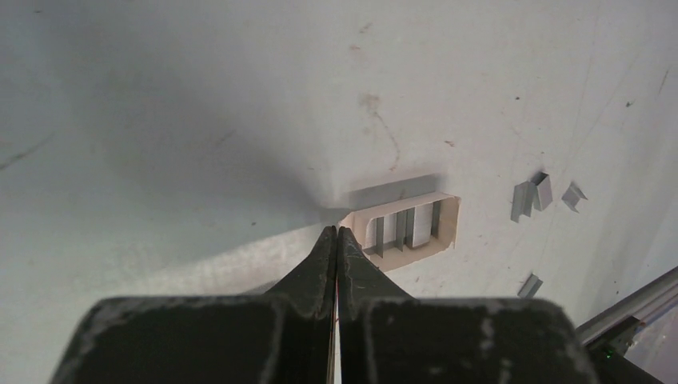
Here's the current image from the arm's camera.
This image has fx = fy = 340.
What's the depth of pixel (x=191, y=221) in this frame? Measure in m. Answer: 0.130 metres
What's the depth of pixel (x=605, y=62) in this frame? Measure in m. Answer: 0.226 metres
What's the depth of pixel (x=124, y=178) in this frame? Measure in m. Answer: 0.114 metres
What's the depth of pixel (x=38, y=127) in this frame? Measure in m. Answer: 0.098 metres
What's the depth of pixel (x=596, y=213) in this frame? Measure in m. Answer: 0.301 metres
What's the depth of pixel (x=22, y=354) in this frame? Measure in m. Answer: 0.118 metres
